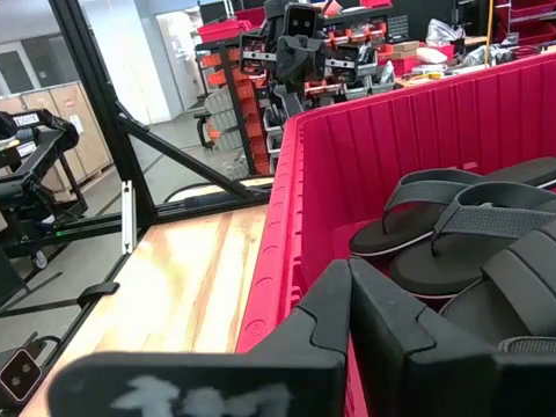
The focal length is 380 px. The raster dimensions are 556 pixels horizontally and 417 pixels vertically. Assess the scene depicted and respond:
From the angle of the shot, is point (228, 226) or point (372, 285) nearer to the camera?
point (372, 285)

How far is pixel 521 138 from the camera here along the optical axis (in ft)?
1.743

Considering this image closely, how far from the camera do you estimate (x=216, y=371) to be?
0.035 metres

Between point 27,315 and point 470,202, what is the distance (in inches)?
103.86

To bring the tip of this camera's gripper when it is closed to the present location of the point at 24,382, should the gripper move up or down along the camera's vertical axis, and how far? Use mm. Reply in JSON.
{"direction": "down", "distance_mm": 177}

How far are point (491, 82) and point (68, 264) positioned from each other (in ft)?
9.957

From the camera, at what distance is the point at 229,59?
259.6 centimetres

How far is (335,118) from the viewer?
20.54 inches

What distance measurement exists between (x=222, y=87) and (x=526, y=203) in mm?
2669

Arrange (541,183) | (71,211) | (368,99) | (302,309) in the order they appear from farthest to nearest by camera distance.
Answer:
(71,211), (368,99), (541,183), (302,309)

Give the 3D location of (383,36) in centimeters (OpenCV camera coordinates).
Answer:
(63.4, -102.8, 218.8)

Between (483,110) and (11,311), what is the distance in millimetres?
2779

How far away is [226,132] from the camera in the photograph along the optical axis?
2.953 m

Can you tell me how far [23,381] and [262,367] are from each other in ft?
1.727

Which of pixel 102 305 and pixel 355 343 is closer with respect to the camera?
pixel 355 343

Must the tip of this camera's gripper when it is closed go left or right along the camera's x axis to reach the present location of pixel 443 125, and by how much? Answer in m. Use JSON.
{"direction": "right", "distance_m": 0.220}

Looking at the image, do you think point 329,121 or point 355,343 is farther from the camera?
point 329,121

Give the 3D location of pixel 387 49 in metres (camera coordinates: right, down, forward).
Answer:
(0.670, -0.974, 2.240)

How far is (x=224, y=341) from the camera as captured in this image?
0.452 meters

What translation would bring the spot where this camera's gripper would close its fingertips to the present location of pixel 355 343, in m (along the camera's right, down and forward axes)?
(-0.001, 0.014, -0.018)

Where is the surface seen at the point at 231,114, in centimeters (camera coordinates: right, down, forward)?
(-34.4, -70.3, 283.5)

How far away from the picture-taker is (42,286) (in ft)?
8.563

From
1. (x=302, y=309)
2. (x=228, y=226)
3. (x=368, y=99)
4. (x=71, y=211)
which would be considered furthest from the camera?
(x=71, y=211)

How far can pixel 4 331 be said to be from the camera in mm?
2199

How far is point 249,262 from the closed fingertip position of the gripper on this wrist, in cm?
50.9

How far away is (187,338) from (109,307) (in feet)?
0.574

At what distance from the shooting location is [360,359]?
0.283 ft
